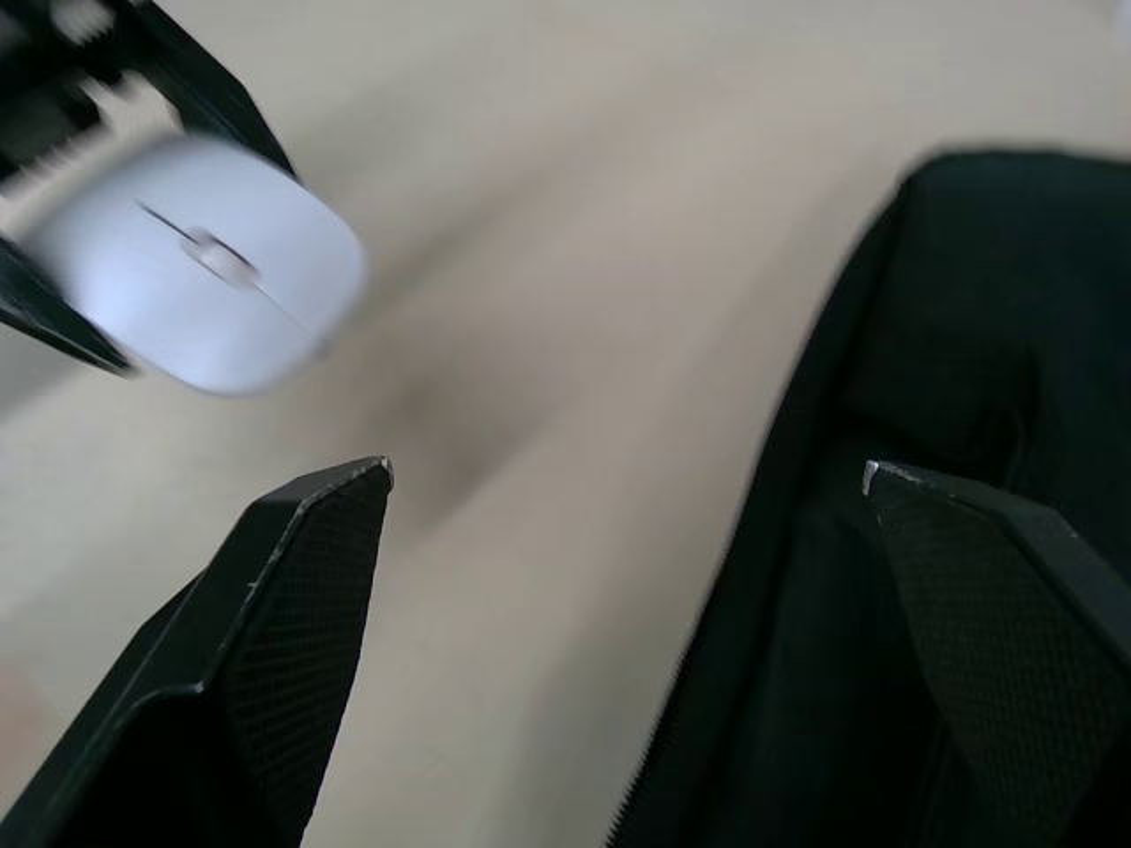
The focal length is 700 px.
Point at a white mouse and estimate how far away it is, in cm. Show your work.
Pixel: (195, 251)
Opposite edges: (129, 346), (275, 167)
Apparent size = √((275 − 129)² + (346 − 167)²) = 231 px
True size ≈ 5.1 cm
Depth = focal length × true size / apparent size = 700 × 5.1 / 231 = 15.5 cm
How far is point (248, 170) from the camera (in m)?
0.16
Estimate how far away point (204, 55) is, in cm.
16.8
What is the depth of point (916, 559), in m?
0.09
